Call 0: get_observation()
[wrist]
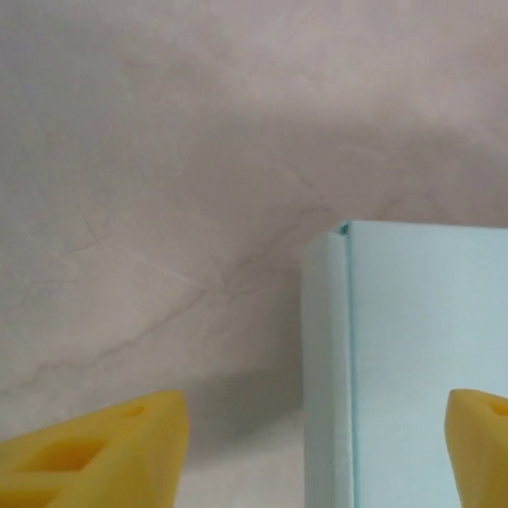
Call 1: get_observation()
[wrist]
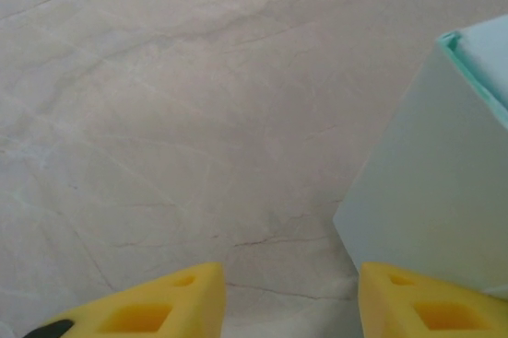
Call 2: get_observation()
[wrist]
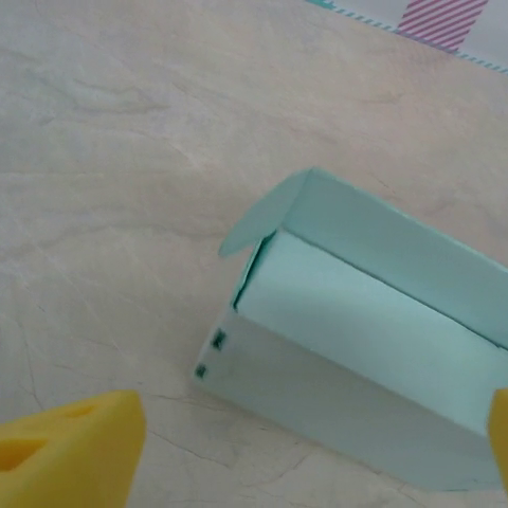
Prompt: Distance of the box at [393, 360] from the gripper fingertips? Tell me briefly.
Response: It measures 71 mm.

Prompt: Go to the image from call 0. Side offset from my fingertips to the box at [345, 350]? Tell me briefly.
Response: Best guess: 9 mm to the right.

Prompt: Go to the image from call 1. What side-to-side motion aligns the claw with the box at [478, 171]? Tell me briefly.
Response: For the box at [478, 171]: 34 mm to the right.

